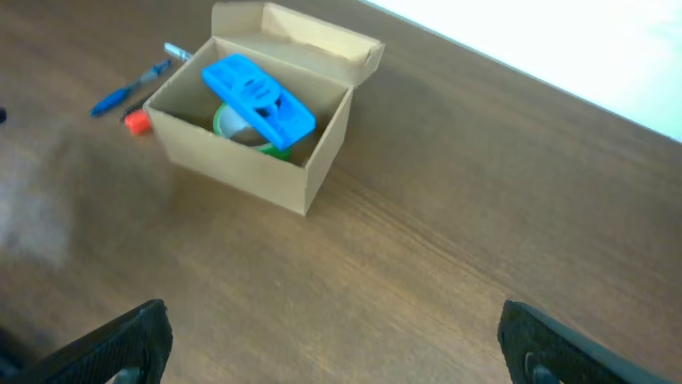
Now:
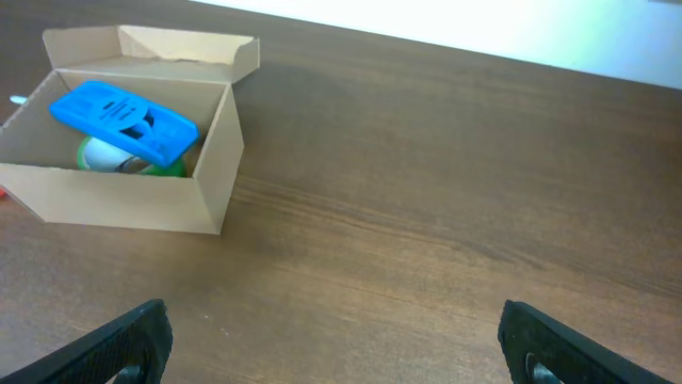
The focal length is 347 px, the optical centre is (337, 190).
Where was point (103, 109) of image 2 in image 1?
[245, 85]
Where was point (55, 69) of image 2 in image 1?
[213, 37]
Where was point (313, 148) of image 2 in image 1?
[404, 161]
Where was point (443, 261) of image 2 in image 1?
[496, 305]
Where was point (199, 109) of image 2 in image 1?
[319, 101]
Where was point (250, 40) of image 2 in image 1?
[377, 43]
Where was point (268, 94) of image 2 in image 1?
[375, 95]
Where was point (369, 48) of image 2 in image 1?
[483, 73]
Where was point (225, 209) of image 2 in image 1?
[315, 195]
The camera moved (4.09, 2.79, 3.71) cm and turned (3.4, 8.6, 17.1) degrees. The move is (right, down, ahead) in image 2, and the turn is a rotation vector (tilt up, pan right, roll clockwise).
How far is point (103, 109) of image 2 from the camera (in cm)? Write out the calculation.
Same point in image 1: (245, 85)
Lens distortion: small
Without the rotation = (245, 85) rotated by (-3.4, -8.6, -17.1) degrees = (163, 142)
Shift in x = 163 - 103 = 60 px
Pixels from centre = 163 - 337 = -174 px
Depth = (focal length × move right - pixels from centre × move ahead) / shift = (347 × 4.09 - (-174) × 3.71) / 60 = (1419.23 - (-645.54)) / 60 = 2064.77 / 60 = 34.4 cm
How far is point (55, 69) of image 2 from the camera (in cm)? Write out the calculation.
Same point in image 1: (213, 37)
Lens distortion: small
Without the rotation = (213, 37) rotated by (-3.4, -8.6, -17.1) degrees = (115, 103)
Shift in x = 115 - 55 = 60 px
Pixels from centre = 115 - 337 = -222 px
Depth = (focal length × move right - pixels from centre × move ahead) / shift = (347 × 4.09 - (-222) × 3.71) / 60 = (1419.23 - (-823.62)) / 60 = 2242.85 / 60 = 37.4 cm
